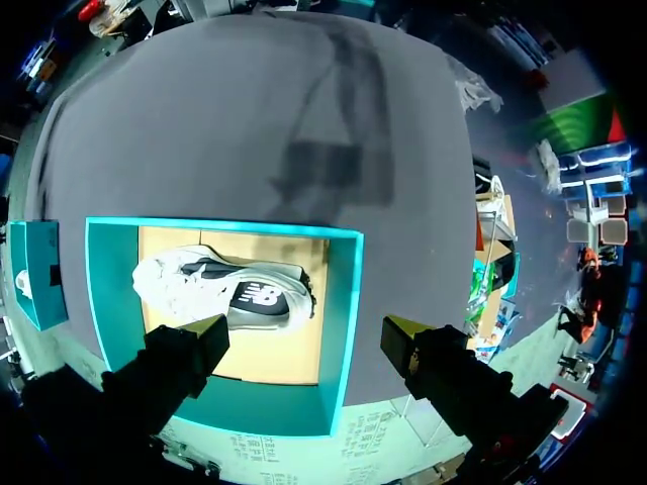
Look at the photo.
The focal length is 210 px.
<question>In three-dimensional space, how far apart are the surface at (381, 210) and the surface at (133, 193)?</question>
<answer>~18.8 inches.</answer>
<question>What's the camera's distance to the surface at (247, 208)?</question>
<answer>~13.0 inches.</answer>
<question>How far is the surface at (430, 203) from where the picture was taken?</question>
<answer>~14.4 inches.</answer>
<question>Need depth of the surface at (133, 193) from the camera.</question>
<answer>~11.9 inches.</answer>
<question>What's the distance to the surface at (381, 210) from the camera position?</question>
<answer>~13.9 inches.</answer>
